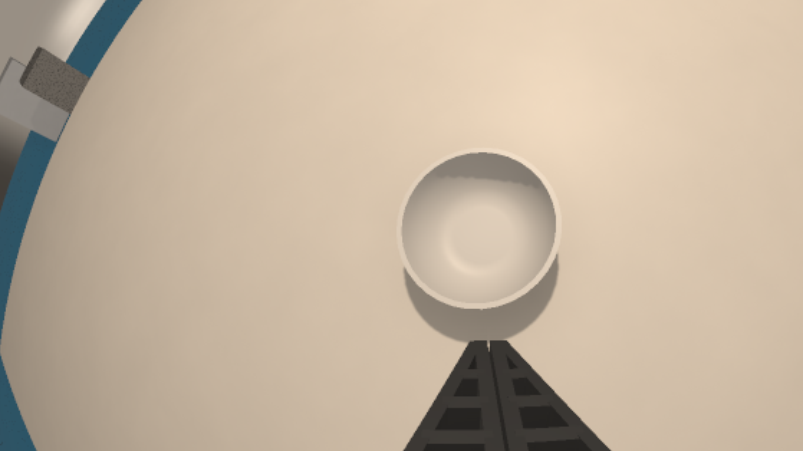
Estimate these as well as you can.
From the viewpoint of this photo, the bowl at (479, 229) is 23.6 centimetres away.
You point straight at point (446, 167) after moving 1.4 centimetres left and 2.2 centimetres up.
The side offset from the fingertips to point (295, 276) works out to 11.8 centimetres left.
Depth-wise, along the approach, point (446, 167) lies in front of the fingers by 14.0 centimetres.
